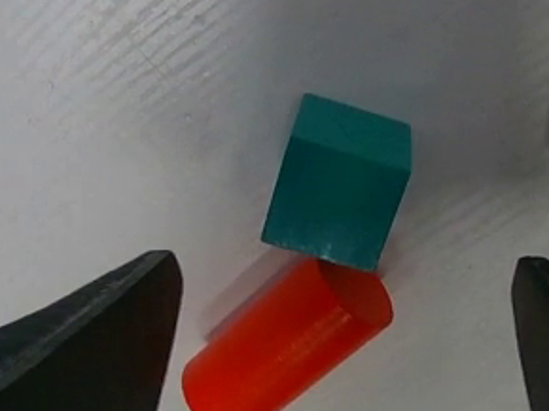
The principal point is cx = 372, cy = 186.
Assuming the axes x right, y down, z forward, what is the location of the red cylinder in cm relative to the camera?

(-1.9, 3.7, 16.4)

